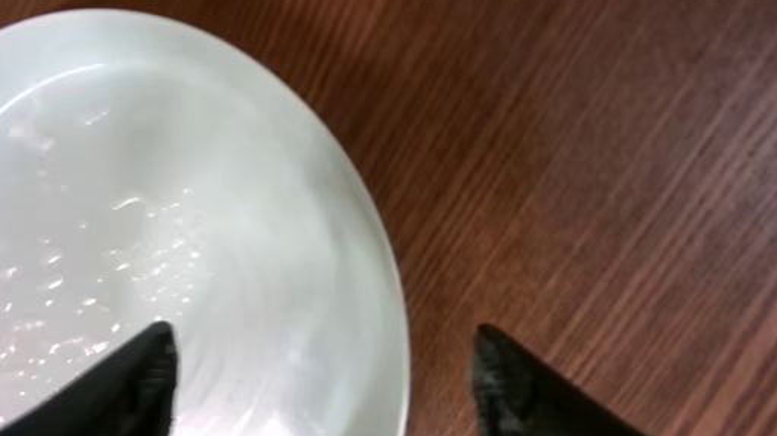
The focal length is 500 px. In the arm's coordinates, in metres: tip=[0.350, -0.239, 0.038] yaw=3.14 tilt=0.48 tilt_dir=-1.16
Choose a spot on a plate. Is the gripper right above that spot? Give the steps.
Plate: pixel (110, 189)
Where the gripper would land: (357, 291)
Gap right in the image ≈ -0.082 m
Gap up in the image ≈ 0.027 m
Image right, in the arm's axes = (cos(yaw), sin(yaw)) = (cos(3.14), sin(3.14)) = (-1.000, 0.002)
Image up, in the arm's axes = (-sin(yaw), cos(yaw)) = (-0.002, -1.000)
Move = gap right × image right + gap up × image up = -0.082 × (-1.000, 0.002) + 0.027 × (-0.002, -1.000) = (0.082, -0.027) m
Target = tip + move = (0.350, -0.239) + (0.082, -0.027) = (0.432, -0.266) m
Length of the move = √(0.082² + (-0.027)²) = 0.086 m
Lined up (within 0.02 m)? 0.086 ≥ 0.02, so no
